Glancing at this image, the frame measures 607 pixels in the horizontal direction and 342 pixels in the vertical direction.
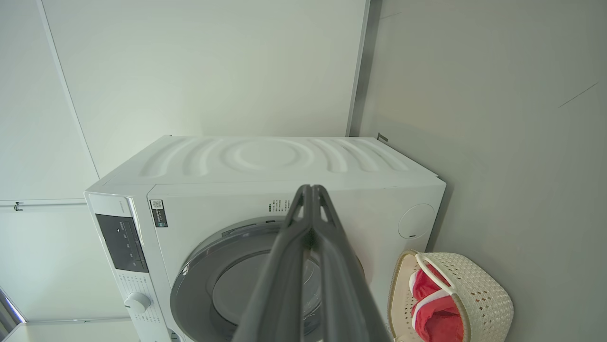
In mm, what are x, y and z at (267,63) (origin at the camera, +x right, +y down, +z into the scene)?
(-101, -319, 706)

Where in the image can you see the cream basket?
(479,289)

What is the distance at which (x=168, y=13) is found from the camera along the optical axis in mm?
629

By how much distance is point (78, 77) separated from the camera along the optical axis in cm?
64.9

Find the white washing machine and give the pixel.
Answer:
(265, 161)

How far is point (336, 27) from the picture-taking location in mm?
709

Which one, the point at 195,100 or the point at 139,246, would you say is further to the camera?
the point at 195,100

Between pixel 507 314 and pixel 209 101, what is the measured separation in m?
0.842

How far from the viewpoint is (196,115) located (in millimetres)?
735

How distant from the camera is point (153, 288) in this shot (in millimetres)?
421

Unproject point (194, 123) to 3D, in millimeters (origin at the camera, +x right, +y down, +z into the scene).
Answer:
(-340, -147, 746)

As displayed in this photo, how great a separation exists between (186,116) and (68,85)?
33.7cm

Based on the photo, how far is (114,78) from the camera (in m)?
0.662

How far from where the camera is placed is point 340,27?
0.711 meters

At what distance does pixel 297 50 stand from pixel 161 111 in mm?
462

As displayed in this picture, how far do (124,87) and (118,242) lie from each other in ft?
1.699

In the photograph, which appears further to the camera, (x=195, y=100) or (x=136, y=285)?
(x=195, y=100)

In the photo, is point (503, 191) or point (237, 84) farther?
point (237, 84)

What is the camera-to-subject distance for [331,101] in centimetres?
78.8
